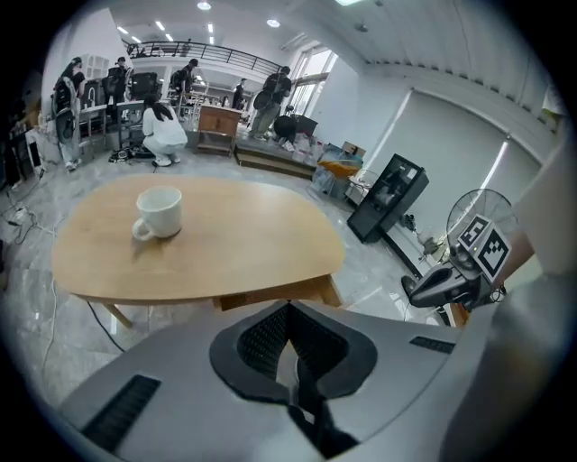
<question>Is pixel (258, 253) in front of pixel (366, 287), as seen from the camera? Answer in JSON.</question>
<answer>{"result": true}</answer>
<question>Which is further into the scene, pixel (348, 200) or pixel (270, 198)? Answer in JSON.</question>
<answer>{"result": "pixel (348, 200)"}</answer>
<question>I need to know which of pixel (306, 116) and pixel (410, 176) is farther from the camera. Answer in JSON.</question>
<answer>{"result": "pixel (306, 116)"}</answer>
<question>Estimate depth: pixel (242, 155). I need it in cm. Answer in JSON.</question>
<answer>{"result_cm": 210.8}</answer>
